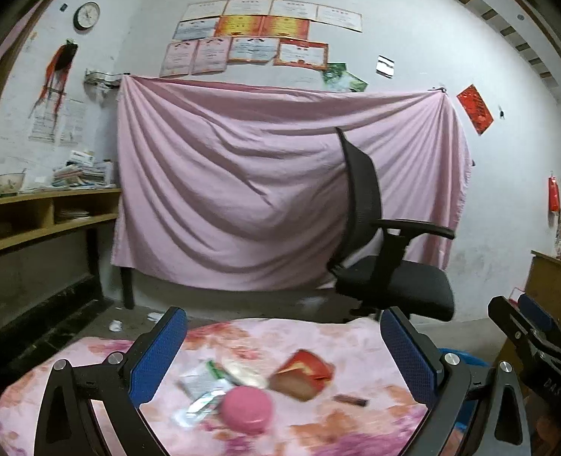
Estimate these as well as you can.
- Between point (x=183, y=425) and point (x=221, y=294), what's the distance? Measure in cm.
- I get 103.3 cm.
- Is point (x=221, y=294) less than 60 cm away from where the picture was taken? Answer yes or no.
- No
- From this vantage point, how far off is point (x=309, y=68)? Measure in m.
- About 0.998 m.
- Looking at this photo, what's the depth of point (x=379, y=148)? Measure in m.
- About 1.037 m from the camera.
